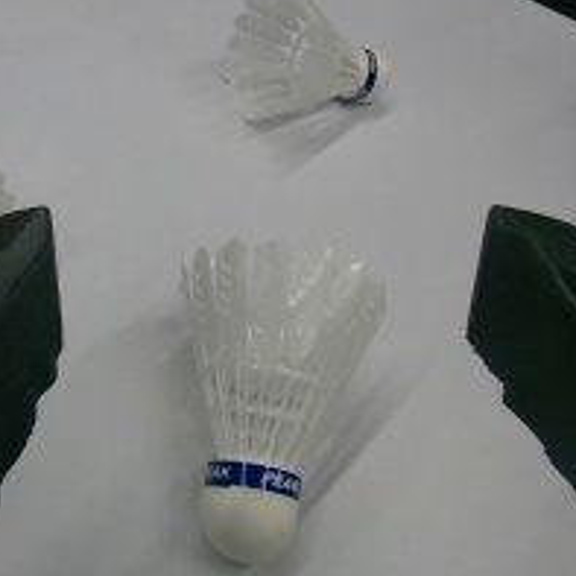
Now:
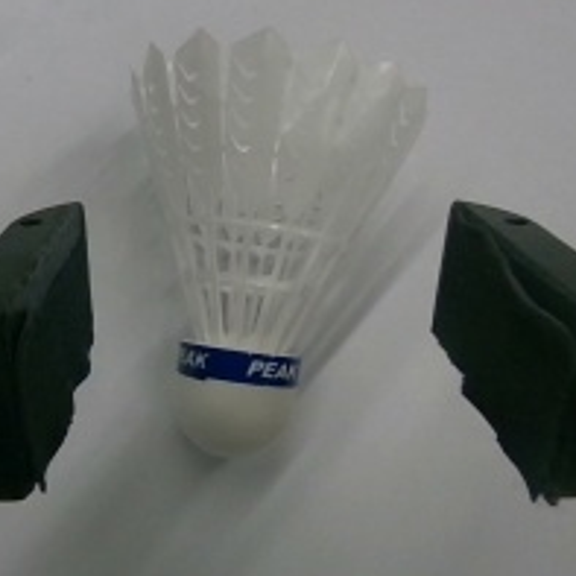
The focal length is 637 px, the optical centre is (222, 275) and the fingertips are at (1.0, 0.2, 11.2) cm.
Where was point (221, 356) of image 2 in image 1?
[241, 468]
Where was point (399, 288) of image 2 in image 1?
[377, 443]
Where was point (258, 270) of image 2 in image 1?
[270, 403]
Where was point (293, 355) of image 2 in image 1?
[297, 473]
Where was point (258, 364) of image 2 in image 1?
[270, 474]
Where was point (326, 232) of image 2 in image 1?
[319, 377]
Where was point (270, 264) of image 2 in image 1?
[278, 399]
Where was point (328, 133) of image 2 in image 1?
[320, 307]
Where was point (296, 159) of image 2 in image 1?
[298, 324]
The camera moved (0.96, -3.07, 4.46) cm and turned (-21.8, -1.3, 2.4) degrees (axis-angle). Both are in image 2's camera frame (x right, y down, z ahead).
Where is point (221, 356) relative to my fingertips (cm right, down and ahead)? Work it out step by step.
Same point in image 1: (241, 468)
Lens distortion: small
Without the rotation = (241, 468) rotated by (21.8, 1.3, -2.4) degrees = (257, 219)
Parallax in y = 219 - 356 = -137 px
Pixels from centre = 219 - 275 = -56 px
Depth = (focal length · move down - pixels from centre · move ahead) / parallax = (637 · (-3.07) - (-56) · 4.46) / (-137) = (-1955.59 - (-249.76)) / (-137) = -1705.83 / (-137) = 12.5 cm
Right of the camera = (x - centre x) · depth / focal length = (221 - 222) · 12.5 / 637 = 0.0 cm
Down from the camera = (y - centre y) · depth / focal length = (356 - 275) · 12.5 / 637 = 1.6 cm
From the fingertips = (right, down, depth) - fingertips = (0.0, 1.6, 12.5) - (1.0, 0.2, 11.2) = (-1.0, 1.4, 1.3) cm
If I closed now, would that point be between the fingertips? maybe
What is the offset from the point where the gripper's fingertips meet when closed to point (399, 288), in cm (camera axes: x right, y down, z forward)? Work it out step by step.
Same point in image 1: (377, 443)
Lens distortion: small
Without the rotation = (377, 443) rotated by (21.8, 1.3, -2.4) degrees = (390, 190)
Parallax in y = 190 - 288 = -98 px
Pixels from centre = 190 - 275 = -85 px
Depth = (focal length · move down - pixels from centre · move ahead) / parallax = (637 · (-3.07) - (-85) · 4.46) / (-98) = (-1955.59 - (-379.1)) / (-98) = -1576.49 / (-98) = 16.1 cm
Right of the camera = (x - centre x) · depth / focal length = (399 - 222) · 16.1 / 637 = 4.5 cm
Down from the camera = (y - centre y) · depth / focal length = (288 - 275) · 16.1 / 637 = 0.3 cm
From the fingertips = (right, down, depth) - fingertips = (4.5, 0.3, 16.1) - (1.0, 0.2, 11.2) = (3.5, 0.1, 4.9) cm
If I closed now, would that point be between the fingertips? no
